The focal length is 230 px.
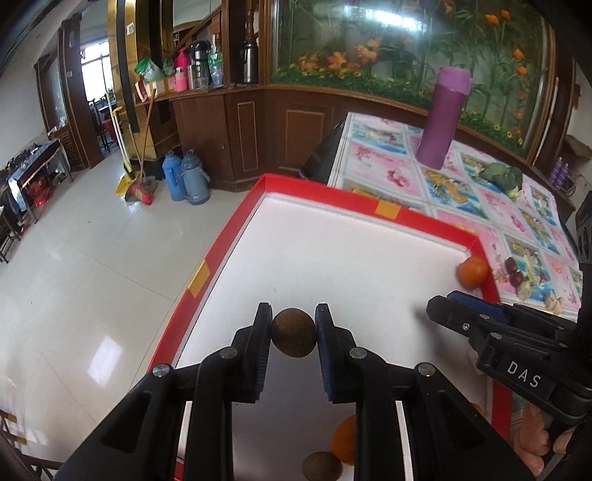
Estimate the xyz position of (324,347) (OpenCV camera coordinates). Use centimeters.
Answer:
(1.2, 3.9, 8.4)

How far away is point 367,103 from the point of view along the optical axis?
101.1 centimetres

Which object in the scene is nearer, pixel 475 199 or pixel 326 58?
pixel 475 199

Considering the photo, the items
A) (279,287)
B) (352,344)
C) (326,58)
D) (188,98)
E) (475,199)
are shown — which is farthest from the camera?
(188,98)

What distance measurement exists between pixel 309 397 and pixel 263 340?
70 millimetres

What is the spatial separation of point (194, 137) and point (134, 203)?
778 mm

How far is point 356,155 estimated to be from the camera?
1.164 feet

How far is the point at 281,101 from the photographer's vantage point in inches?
45.01

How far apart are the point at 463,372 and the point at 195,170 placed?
1.536 metres

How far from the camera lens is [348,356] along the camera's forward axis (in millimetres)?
75

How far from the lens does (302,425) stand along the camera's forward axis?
11.1 cm

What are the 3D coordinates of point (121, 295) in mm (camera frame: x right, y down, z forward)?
(-962, 252, 993)

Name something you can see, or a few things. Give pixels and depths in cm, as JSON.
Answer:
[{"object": "round brown fruit", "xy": [294, 333], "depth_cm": 10.4}, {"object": "red-rimmed tray", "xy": [207, 259], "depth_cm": 15.6}]

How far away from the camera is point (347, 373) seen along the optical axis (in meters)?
0.070

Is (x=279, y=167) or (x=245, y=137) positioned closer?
(x=245, y=137)

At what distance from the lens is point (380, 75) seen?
0.950 metres

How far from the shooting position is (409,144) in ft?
1.452

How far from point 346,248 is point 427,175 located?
28.1cm
